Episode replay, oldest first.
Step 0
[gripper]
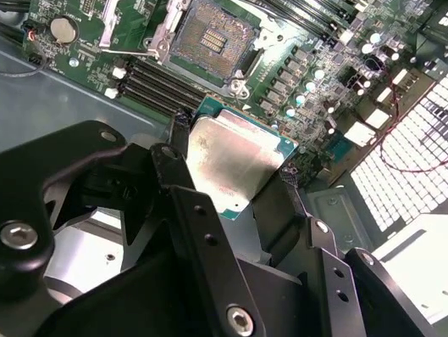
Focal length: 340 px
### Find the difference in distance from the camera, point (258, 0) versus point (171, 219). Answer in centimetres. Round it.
about 18 cm

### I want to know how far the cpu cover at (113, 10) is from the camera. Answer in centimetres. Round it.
about 21 cm

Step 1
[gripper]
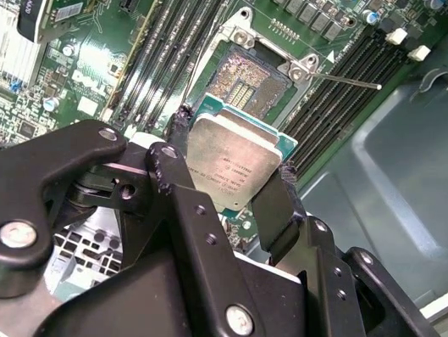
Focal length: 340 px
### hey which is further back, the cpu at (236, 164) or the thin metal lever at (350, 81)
the thin metal lever

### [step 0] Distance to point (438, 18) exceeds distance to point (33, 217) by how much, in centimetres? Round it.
about 20 cm

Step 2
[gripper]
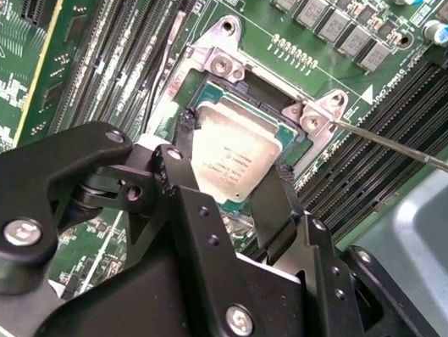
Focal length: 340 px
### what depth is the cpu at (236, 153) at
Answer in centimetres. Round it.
about 15 cm

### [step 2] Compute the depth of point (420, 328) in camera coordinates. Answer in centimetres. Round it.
about 10 cm

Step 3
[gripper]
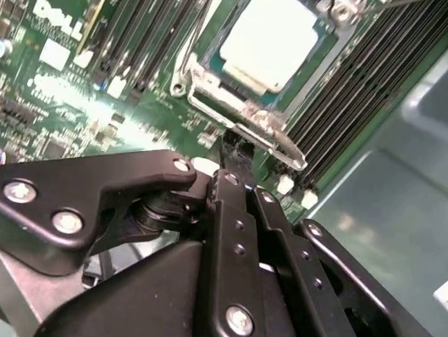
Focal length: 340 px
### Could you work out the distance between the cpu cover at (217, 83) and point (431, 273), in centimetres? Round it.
about 14 cm

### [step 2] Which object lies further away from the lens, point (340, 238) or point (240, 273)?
point (340, 238)

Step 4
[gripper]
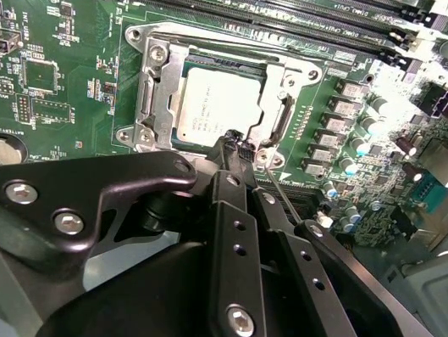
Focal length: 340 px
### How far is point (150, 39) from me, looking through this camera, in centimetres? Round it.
about 16 cm

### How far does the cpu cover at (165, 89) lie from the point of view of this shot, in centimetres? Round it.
about 17 cm

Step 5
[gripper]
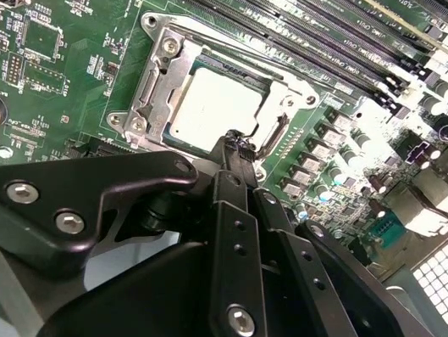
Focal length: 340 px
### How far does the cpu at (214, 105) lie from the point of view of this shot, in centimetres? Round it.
about 18 cm

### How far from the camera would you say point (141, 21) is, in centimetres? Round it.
about 16 cm

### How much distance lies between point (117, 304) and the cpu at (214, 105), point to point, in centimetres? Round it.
about 13 cm

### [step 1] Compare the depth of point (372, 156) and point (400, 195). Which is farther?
point (372, 156)

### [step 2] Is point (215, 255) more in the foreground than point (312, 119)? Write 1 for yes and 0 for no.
1

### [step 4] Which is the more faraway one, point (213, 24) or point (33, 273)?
point (213, 24)

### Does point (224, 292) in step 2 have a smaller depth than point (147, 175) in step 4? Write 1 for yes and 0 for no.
1

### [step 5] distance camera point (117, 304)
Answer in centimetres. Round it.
about 6 cm

